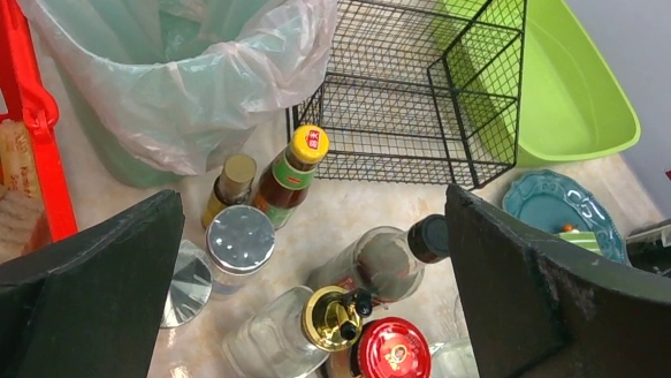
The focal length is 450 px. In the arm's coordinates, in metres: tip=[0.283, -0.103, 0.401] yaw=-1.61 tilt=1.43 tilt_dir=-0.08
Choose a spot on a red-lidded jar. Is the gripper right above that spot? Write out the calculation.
Red-lidded jar: at (386, 365)
Spot straight below the gripper: (212, 346)
Error right in the image ~ 0.135 m
Error up in the image ~ -0.024 m
Image right, in the arm's axes = (cos(yaw), sin(yaw)) = (cos(-1.61), sin(-1.61)) = (-0.039, -0.999)
Image up, in the arm's axes = (-sin(yaw), cos(yaw)) = (0.999, -0.039)
Move = error right * image right + error up * image up = 0.135 * (-0.039, -0.999) + (-0.024) * (0.999, -0.039) = (-0.029, -0.134) m
Goal = tip + move = (0.283, -0.103) + (-0.029, -0.134) = (0.254, -0.237) m
Length of the move = sqrt((-0.029)**2 + (-0.134)**2) = 0.137 m
Lined up (within 0.02 m)? 0.137 >= 0.02, so no
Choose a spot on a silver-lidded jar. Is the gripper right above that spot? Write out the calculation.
Silver-lidded jar: at (239, 235)
Spot straight below the gripper: (212, 346)
Error right in the image ~ 0.002 m
Error up in the image ~ 0.069 m
Image right, in the arm's axes = (cos(yaw), sin(yaw)) = (cos(-1.61), sin(-1.61)) = (-0.039, -0.999)
Image up, in the arm's axes = (-sin(yaw), cos(yaw)) = (0.999, -0.039)
Move = error right * image right + error up * image up = 0.002 * (-0.039, -0.999) + 0.069 * (0.999, -0.039) = (0.069, -0.005) m
Goal = tip + move = (0.283, -0.103) + (0.069, -0.005) = (0.352, -0.108) m
Length of the move = sqrt(0.069**2 + (-0.005)**2) = 0.069 m
Lined up (within 0.02 m)? 0.069 >= 0.02, so no
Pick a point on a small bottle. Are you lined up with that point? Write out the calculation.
Small bottle: at (286, 180)
Spot straight below the gripper: (212, 346)
Error right in the image ~ 0.041 m
Error up in the image ~ 0.130 m
Image right, in the arm's axes = (cos(yaw), sin(yaw)) = (cos(-1.61), sin(-1.61)) = (-0.039, -0.999)
Image up, in the arm's axes = (-sin(yaw), cos(yaw)) = (0.999, -0.039)
Move = error right * image right + error up * image up = 0.041 * (-0.039, -0.999) + 0.130 * (0.999, -0.039) = (0.128, -0.046) m
Goal = tip + move = (0.283, -0.103) + (0.128, -0.046) = (0.411, -0.149) m
Length of the move = sqrt(0.128**2 + (-0.046)**2) = 0.136 m
Lined up (within 0.02 m)? 0.136 >= 0.02, so no
